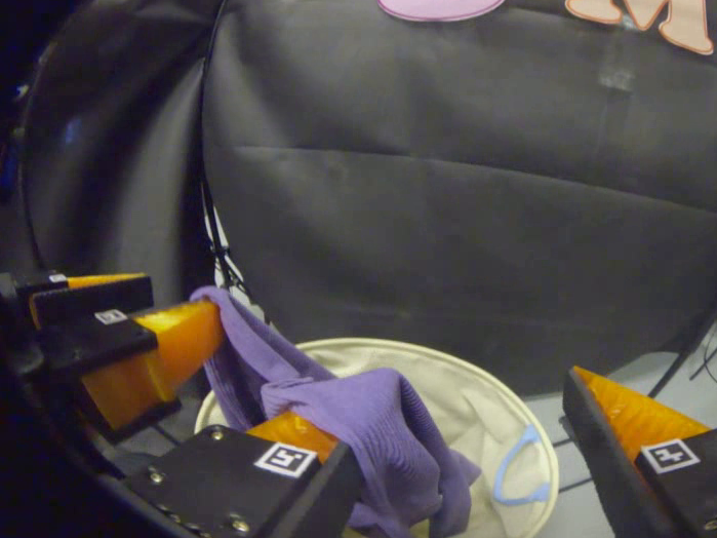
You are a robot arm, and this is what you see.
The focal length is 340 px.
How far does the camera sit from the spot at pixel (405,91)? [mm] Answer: Its depth is about 478 millimetres.
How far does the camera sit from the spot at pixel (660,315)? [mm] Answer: Its depth is about 532 millimetres.
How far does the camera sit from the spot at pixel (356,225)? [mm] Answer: Its depth is about 624 millimetres.
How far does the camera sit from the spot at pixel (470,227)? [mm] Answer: Its depth is about 562 millimetres.
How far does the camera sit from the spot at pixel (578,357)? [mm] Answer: Its depth is about 671 millimetres.
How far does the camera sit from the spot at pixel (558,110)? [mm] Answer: Its depth is about 404 millimetres.
